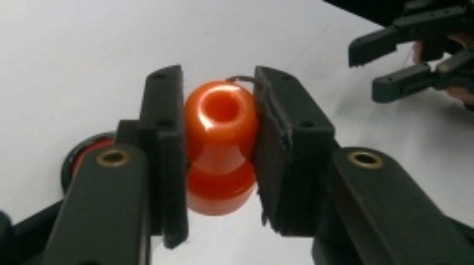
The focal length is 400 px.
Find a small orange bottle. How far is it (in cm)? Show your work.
Pixel: (220, 115)
Opposite edges: (222, 82), (222, 213)
Span in pixels = 213 - 82 = 131 px
True span: about 3.6 cm
Distance from the camera = focal length * true span / span in pixels = 400 * 3.6 / 131 = 11.0 cm
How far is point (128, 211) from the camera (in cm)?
6.2
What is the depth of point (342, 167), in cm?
7.4
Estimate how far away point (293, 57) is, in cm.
39.0
